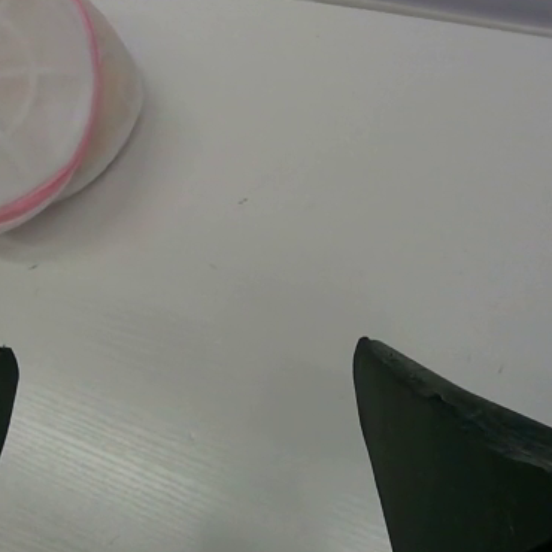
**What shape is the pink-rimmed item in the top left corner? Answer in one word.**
Round

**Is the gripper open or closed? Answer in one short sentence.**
The gripper is open.

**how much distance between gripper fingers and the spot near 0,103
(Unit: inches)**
10.0 inches.

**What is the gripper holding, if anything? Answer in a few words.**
Nothing

